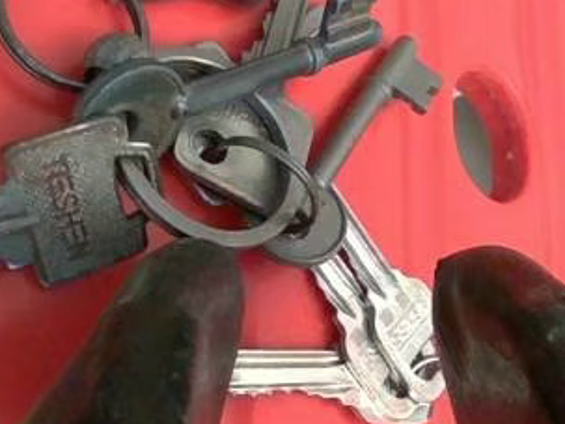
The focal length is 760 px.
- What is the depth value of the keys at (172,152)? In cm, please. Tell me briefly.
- The z-distance from the camera to the keys at (172,152) is 11 centimeters.
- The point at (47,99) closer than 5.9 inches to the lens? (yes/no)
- Yes
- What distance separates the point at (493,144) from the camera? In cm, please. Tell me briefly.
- Relative to the camera, the point at (493,144) sits at a depth of 18 centimeters.
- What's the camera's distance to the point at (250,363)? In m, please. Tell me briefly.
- The estimated depth of the point at (250,363) from the camera is 0.12 meters.
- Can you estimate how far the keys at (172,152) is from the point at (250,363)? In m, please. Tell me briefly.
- As the crow flies, the point at (250,363) to the keys at (172,152) is 0.03 meters.
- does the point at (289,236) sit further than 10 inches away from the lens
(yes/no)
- No
